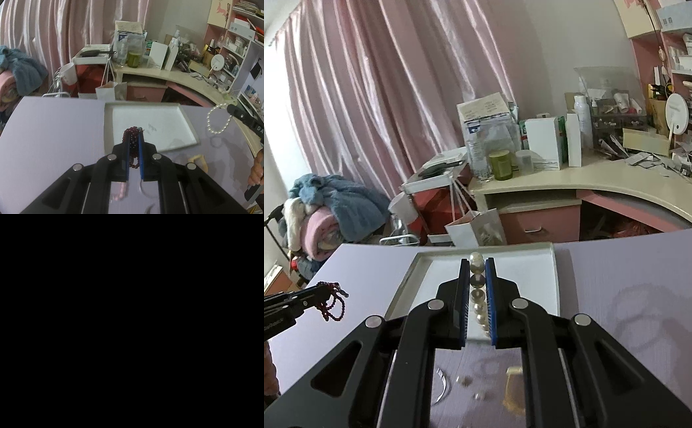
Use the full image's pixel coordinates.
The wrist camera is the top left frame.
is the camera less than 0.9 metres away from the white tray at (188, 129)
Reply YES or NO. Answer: YES
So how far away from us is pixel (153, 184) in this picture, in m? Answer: Around 0.230 metres.
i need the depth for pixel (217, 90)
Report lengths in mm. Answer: It's roughly 742 millimetres from the lens.
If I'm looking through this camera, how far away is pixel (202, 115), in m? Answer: Approximately 0.448 metres.
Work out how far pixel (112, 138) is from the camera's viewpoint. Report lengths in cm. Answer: 31.1 centimetres.
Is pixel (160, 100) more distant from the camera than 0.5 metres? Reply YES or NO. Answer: YES
